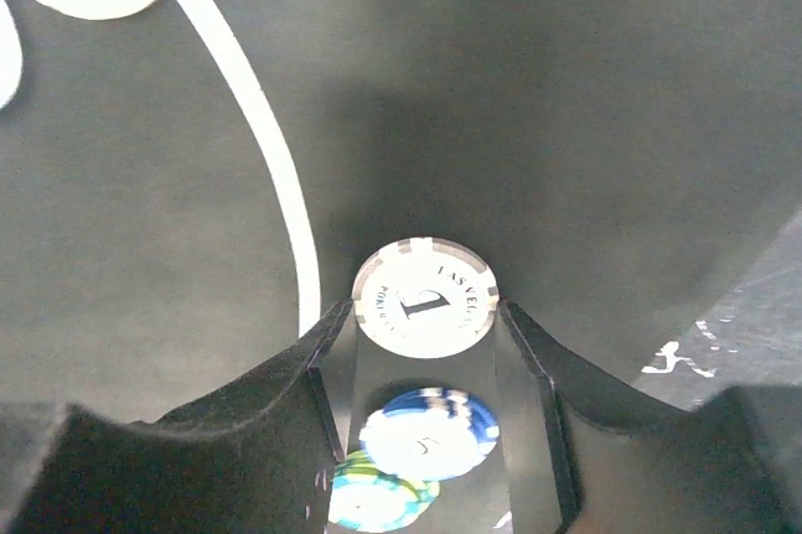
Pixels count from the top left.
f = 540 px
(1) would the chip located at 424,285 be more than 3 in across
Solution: no
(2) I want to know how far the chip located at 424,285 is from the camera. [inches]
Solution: 5.6 in
